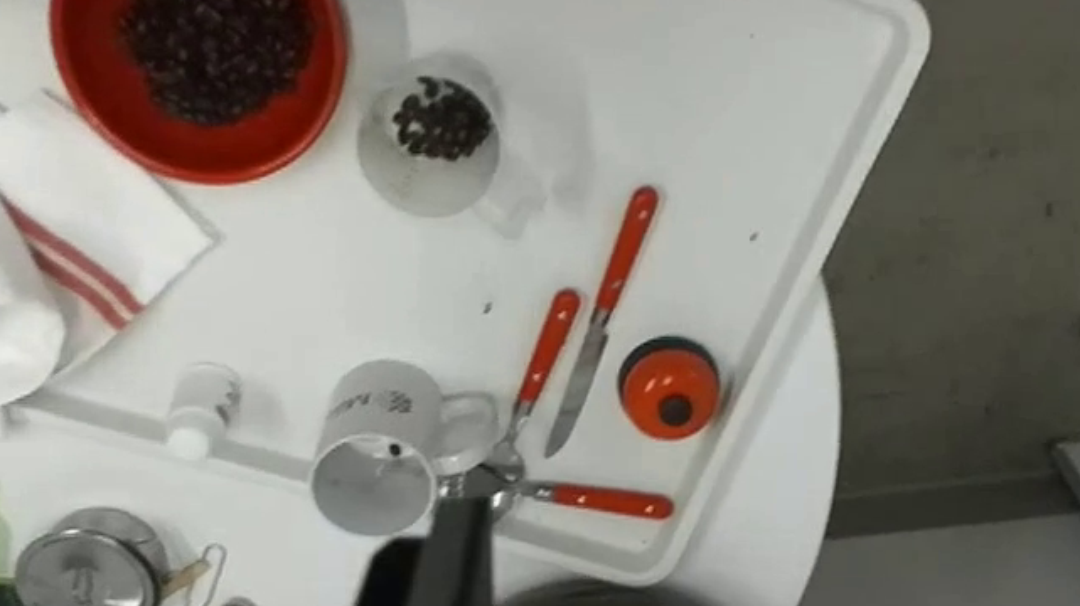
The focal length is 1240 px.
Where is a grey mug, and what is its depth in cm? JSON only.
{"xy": [379, 445], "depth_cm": 80.8}
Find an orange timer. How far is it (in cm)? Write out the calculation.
Location: (671, 389)
Opposite edges: (617, 388), (721, 388)
Size in pixels = 721 - 617 = 104 px
Actual size: about 7.0 cm
Depth = focal length * actual size / size in pixels = 1240 * 7.0 / 104 = 83.5 cm
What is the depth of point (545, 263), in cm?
81.5
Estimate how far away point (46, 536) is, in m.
0.880
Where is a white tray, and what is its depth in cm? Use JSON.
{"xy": [671, 49], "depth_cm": 75.0}
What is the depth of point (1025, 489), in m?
1.825
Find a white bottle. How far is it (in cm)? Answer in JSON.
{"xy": [204, 409], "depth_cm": 81.3}
